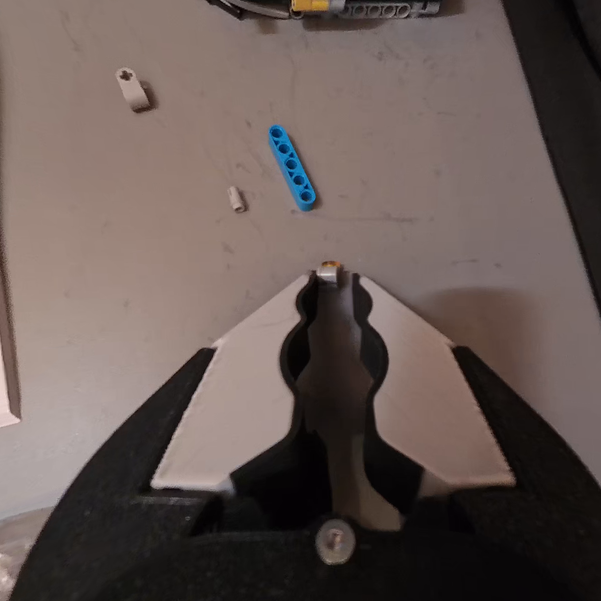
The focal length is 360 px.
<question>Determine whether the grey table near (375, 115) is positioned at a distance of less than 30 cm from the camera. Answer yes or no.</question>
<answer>Yes</answer>
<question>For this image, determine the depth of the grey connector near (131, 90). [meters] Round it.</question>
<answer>0.16</answer>
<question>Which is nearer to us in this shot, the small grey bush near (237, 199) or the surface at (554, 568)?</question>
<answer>surface at (554, 568)</answer>
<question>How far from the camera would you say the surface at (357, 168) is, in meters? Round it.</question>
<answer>0.17</answer>
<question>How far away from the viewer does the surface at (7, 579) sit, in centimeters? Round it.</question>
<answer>10</answer>
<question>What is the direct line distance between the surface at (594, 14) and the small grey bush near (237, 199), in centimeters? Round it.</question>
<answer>19</answer>
